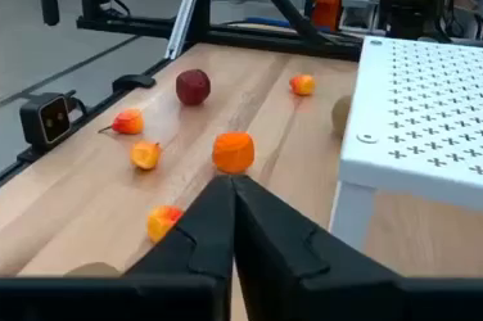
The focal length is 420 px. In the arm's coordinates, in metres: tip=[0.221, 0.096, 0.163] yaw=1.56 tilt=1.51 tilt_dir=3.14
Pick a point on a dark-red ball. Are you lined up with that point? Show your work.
Dark-red ball: pixel (193, 86)
Where the gripper would land if it went straight down: below the picture
Offset right in the picture ≈ -0.009 m
Offset up in the picture ≈ 0.422 m
Picture right, in the arm's axes = (cos(yaw), sin(yaw)) = (cos(1.56), sin(1.56)) = (0.011, 1.000)
Picture up, in the arm's axes = (-sin(yaw), cos(yaw)) = (-1.000, 0.011)
Move = offset right × picture right + offset up × picture up = -0.009 × (0.011, 1.000) + 0.422 × (-1.000, 0.011) = (-0.422, -0.004) m
New position = tip + move = (0.221, 0.096) + (-0.422, -0.004) = (-0.201, 0.092) m
Distance to move = √((-0.422)² + (-0.004)²) = 0.422 m
Lined up (within 0.02 m)? 0.422 ≥ 0.02, so no
